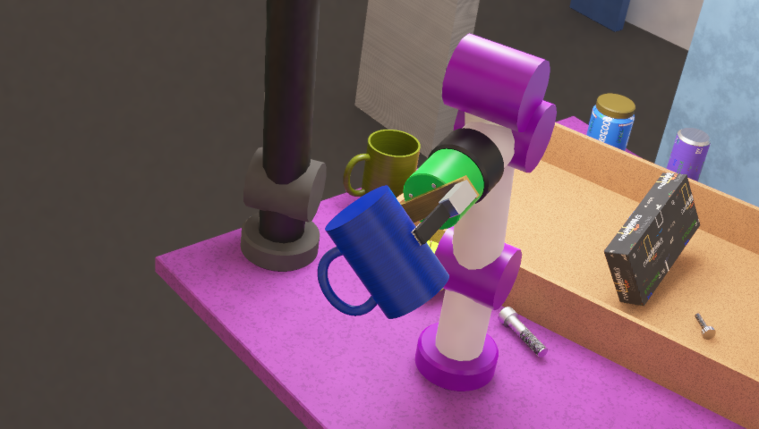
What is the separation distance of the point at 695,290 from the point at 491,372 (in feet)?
1.329

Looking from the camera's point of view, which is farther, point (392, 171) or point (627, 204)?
point (627, 204)

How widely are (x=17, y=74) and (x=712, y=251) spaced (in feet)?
9.003

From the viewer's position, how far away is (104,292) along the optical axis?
118.33 inches

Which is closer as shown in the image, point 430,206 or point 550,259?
point 430,206

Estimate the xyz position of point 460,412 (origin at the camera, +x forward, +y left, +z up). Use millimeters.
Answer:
(1436, -100, -244)

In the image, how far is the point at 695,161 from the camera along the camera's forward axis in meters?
1.821

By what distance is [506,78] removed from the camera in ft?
3.845

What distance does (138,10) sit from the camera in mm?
4387

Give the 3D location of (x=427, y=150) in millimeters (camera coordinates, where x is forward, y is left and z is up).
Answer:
(3747, -154, 205)

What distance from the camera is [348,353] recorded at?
1.500m

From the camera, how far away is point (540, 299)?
1580 millimetres

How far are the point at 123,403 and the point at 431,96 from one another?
4.811ft

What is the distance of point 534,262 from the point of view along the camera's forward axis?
1.714 metres

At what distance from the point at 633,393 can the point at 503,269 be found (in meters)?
0.283

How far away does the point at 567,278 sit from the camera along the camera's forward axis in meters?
1.691

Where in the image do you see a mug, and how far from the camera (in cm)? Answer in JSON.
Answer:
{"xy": [385, 164], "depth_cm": 171.3}

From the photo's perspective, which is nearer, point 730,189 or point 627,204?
point 627,204
